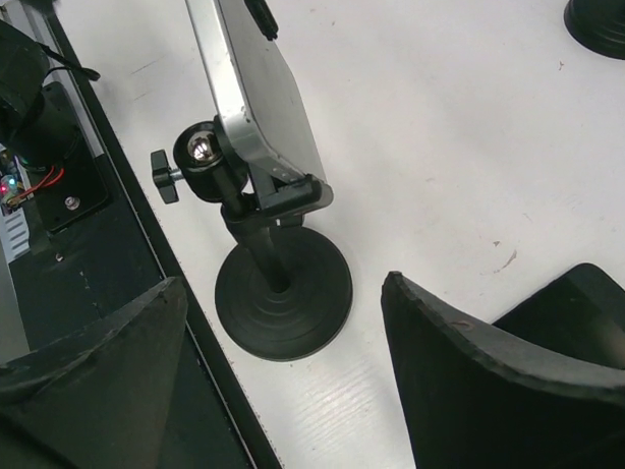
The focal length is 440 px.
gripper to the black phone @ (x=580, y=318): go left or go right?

right

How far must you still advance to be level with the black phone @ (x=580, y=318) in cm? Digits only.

6.4

